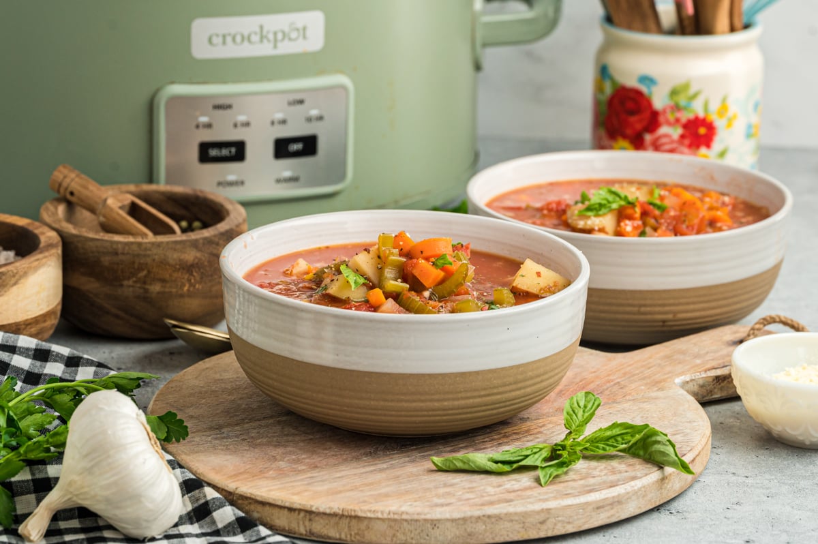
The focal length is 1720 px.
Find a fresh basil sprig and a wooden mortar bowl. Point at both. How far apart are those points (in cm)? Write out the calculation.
Fresh basil sprig: pixel (576, 445), depth ≈ 71.2 cm
Wooden mortar bowl: pixel (144, 264), depth ≈ 83.2 cm
Offset across the image ≈ 21.1 cm
Depth offset = 83.2 - 71.2 = 12.0 cm
Straight-line distance = √(offset across the image² + depth offset²) = √(21.1² + 12.0²) = 24.3 cm
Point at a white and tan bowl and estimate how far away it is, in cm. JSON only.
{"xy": [404, 344], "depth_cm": 68.5}
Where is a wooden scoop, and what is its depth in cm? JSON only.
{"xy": [110, 205], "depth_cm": 85.6}
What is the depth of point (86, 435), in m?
0.66
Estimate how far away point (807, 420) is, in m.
0.74
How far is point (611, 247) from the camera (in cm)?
81.4
